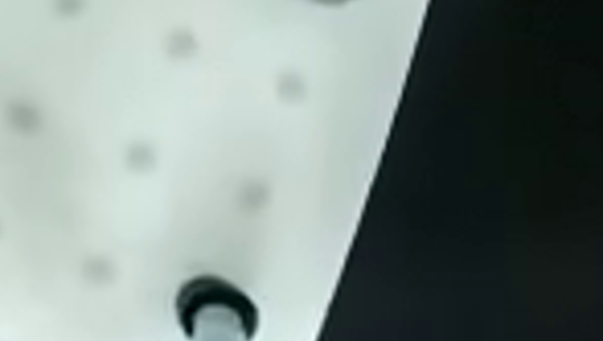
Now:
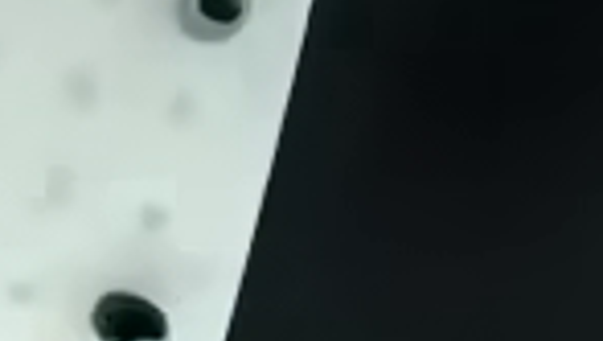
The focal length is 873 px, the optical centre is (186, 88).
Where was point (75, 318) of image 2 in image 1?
[156, 301]
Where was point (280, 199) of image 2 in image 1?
[391, 182]
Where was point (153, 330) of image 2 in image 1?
[239, 318]
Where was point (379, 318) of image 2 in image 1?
[486, 319]
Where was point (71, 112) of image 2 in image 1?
[168, 73]
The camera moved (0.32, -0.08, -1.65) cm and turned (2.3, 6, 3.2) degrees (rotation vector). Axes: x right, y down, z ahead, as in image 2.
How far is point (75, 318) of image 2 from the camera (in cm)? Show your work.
Match in image 1: (156, 301)
Lens distortion: too large to triangulate
Depth ≈ 16.0 cm
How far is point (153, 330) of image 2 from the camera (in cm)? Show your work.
Match in image 1: (239, 318)
Lens distortion: too large to triangulate
Depth ≈ 15.8 cm
